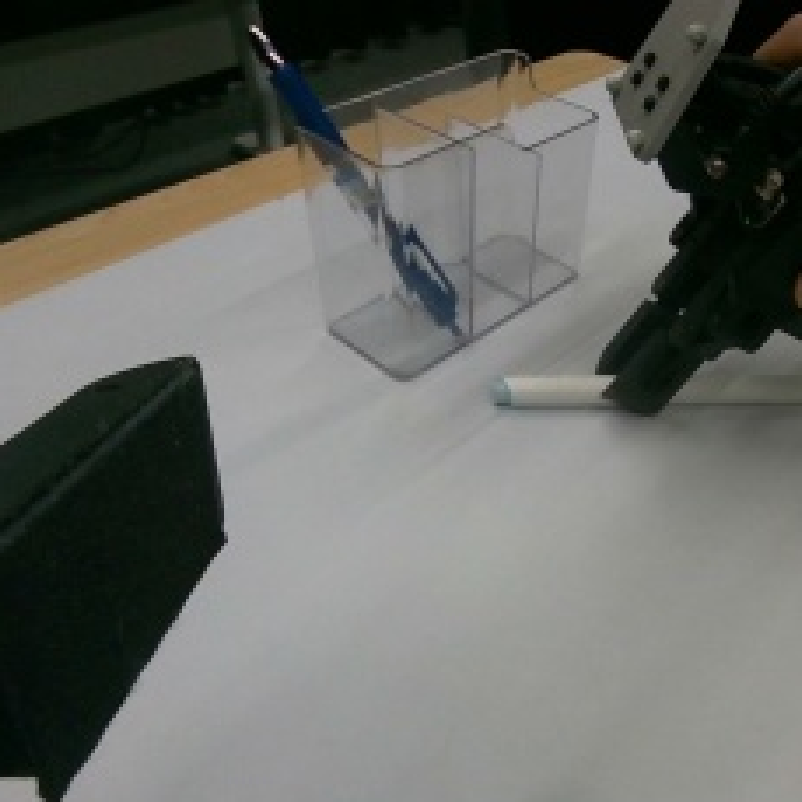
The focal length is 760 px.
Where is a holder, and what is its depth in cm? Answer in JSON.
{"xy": [446, 197], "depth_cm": 29.9}
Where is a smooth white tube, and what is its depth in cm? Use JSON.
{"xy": [523, 393], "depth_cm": 32.5}
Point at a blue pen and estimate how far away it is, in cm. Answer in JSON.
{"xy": [415, 260], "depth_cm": 30.7}
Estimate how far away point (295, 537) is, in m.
0.277
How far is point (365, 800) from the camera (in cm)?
21.1
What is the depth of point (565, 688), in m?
0.237
